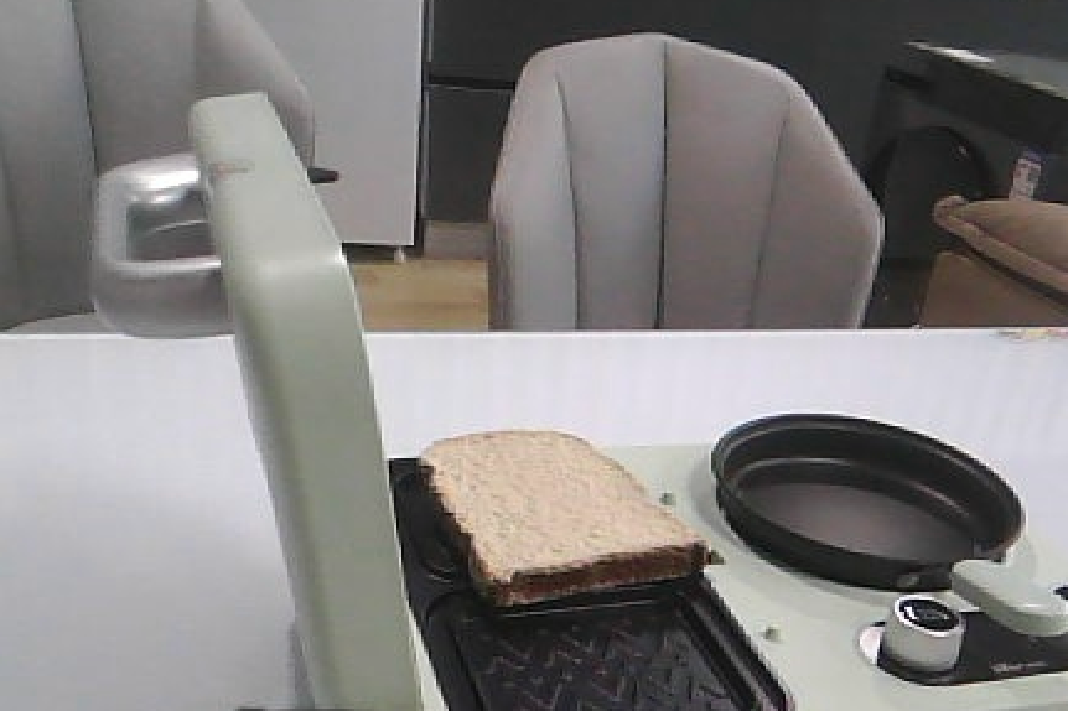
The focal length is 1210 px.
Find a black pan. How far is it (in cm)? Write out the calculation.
Location: (856, 501)
Edge pixels: (711, 464), (1014, 540)
Apparent span = sqrt((1014 - 711)^2 + (540 - 464)^2) = 312 px
True span ≈ 15.8 cm
Distance = focal length * true span / apparent span = 1210 * 15.8 / 312 = 61.3 cm
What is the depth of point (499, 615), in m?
0.521
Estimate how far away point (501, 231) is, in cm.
132.2
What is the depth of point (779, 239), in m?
1.484
